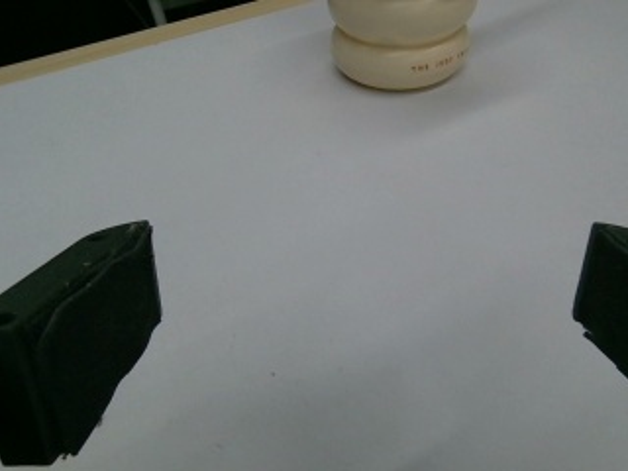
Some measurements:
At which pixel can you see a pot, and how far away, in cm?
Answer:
[401, 52], 28cm
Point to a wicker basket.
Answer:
I don't see the wicker basket anywhere in the frame.
